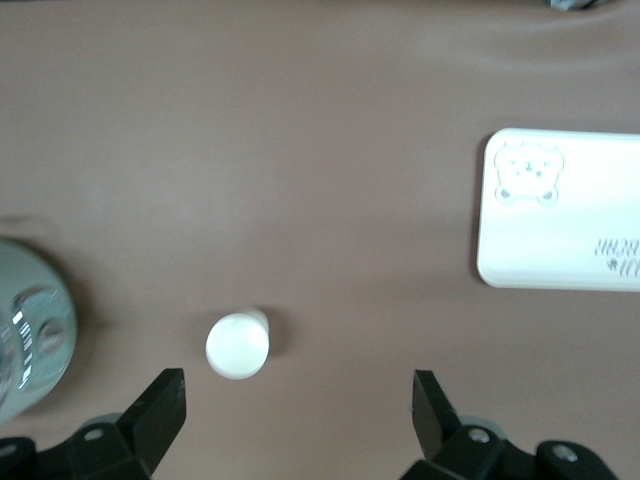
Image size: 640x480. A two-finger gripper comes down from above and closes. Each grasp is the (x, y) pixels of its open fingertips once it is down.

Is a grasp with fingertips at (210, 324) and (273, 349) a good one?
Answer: Yes

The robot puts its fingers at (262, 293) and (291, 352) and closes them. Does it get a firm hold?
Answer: No

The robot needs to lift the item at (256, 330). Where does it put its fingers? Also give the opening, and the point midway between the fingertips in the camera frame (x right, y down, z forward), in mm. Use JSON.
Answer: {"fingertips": [[212, 321], [271, 354]], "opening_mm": 90, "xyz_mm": [-108, 125, 516]}

